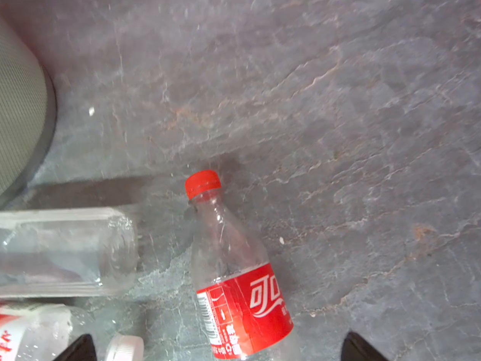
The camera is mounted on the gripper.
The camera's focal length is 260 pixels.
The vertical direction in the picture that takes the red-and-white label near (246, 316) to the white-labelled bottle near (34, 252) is up.
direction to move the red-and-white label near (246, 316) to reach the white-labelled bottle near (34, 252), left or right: left
